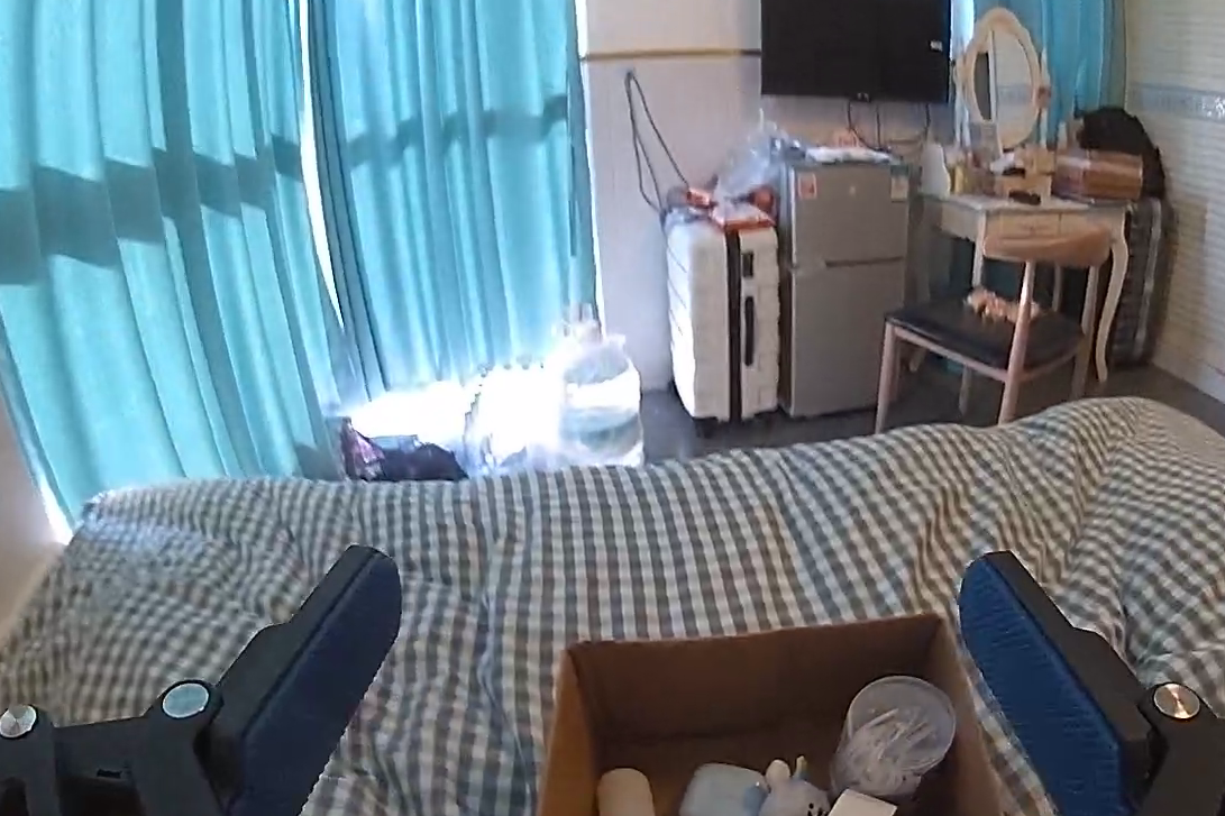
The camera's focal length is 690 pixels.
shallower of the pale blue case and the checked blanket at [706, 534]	The pale blue case
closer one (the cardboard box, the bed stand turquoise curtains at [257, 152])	The cardboard box
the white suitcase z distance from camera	2.009 m
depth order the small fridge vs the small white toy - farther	The small fridge
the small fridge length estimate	0.799 m
